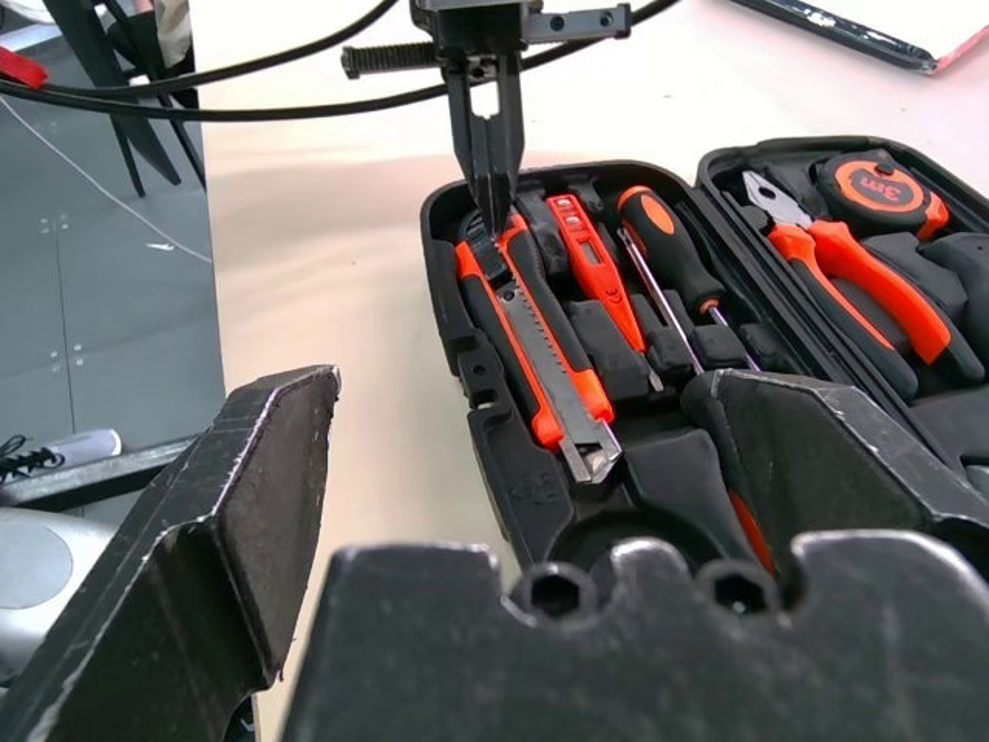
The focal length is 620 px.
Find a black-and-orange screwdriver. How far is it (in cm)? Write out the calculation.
Position in the image: (657, 231)
Edge pixels: (655, 272), (694, 246)
Size in the image = √((694 - 655)² + (272 - 246)²) = 47 px
Physical size ≈ 2.1 cm
Depth = focal length × physical size / size in the image = 620 × 2.1 / 47 = 27.7 cm
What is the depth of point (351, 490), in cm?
21.8
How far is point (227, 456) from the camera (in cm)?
6.6
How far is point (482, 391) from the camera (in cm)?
21.6
